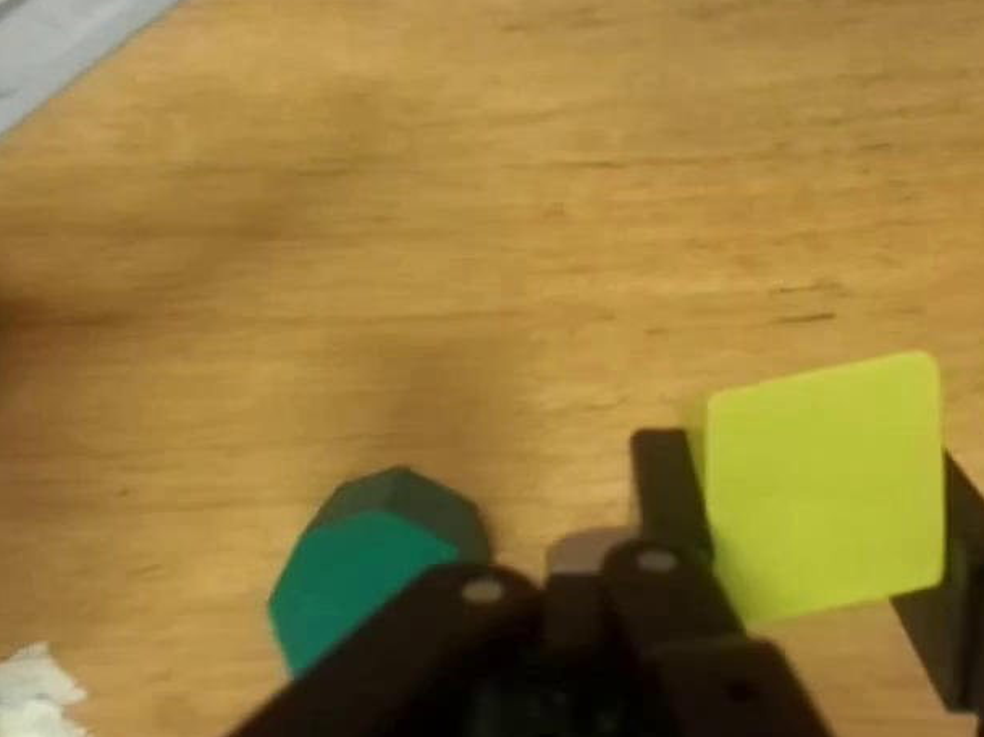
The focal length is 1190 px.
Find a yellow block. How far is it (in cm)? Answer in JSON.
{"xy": [820, 453], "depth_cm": 14.0}
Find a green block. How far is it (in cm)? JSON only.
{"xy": [396, 526], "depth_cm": 21.3}
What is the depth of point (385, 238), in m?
0.244
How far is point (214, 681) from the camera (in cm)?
25.6
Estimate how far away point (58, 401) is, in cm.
24.8
